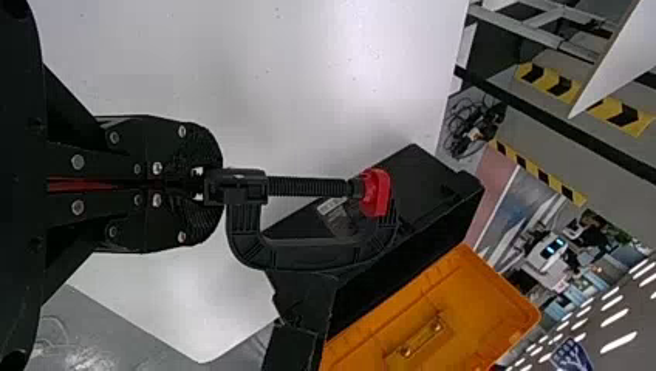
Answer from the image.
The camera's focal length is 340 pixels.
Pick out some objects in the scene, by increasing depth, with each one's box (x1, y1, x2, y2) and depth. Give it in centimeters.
black plastic box: [265, 145, 484, 369], 49.5 cm
orange plastic bin: [320, 244, 540, 371], 60.2 cm
black cable bundle: [442, 96, 504, 161], 223.9 cm

